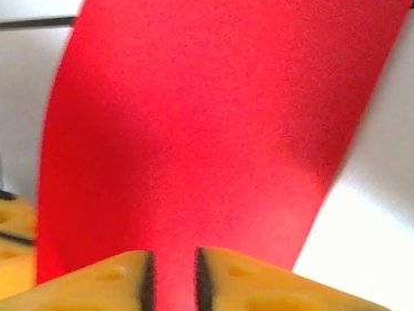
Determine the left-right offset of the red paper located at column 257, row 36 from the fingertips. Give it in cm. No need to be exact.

2 centimetres right

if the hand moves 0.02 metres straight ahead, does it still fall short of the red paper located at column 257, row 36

yes

